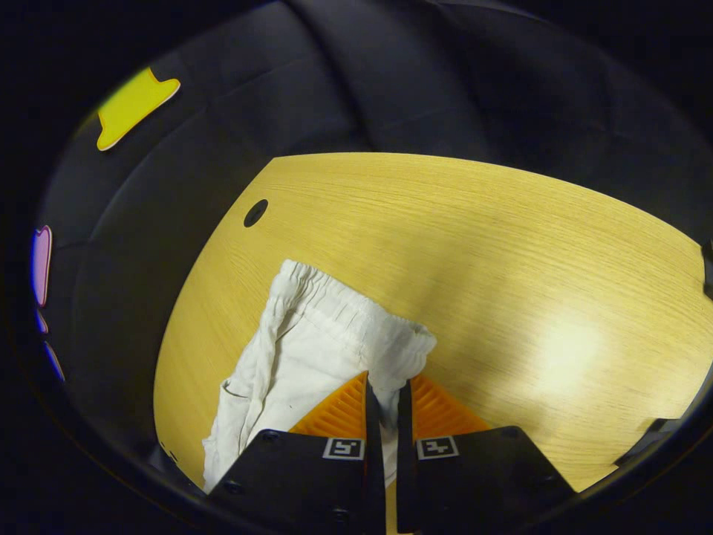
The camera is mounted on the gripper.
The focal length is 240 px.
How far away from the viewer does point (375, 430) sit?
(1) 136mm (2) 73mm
(2) 73mm
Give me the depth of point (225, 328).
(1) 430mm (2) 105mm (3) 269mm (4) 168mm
(3) 269mm
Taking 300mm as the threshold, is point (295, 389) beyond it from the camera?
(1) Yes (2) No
(2) No
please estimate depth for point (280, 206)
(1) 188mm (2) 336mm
(2) 336mm
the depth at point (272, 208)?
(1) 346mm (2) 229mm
(1) 346mm
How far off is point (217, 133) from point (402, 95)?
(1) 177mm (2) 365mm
(2) 365mm
